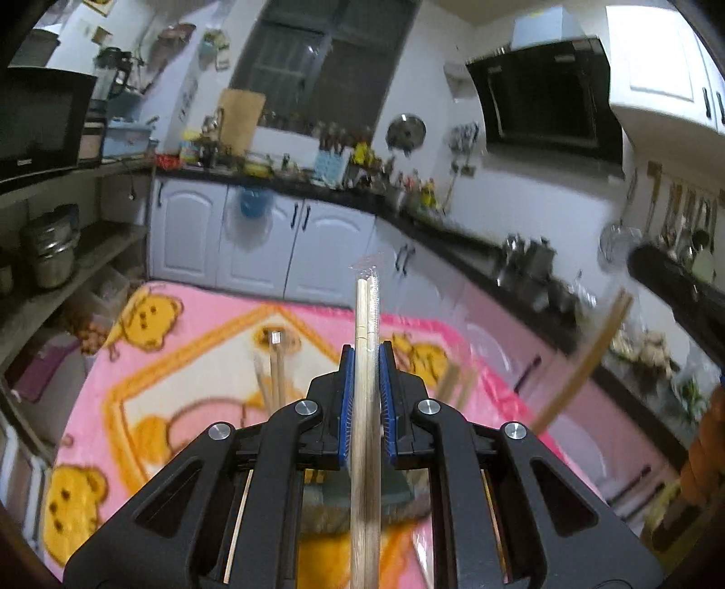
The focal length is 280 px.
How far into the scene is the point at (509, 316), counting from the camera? 657 millimetres
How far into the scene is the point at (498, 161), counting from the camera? 1423 millimetres
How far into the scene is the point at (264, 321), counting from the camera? 534 millimetres
